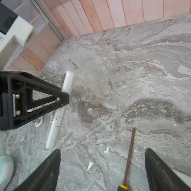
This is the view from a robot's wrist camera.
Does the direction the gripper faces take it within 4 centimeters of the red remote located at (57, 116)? no
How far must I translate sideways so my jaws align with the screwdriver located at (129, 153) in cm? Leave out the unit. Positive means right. 5.6
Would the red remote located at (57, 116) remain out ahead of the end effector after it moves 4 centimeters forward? yes
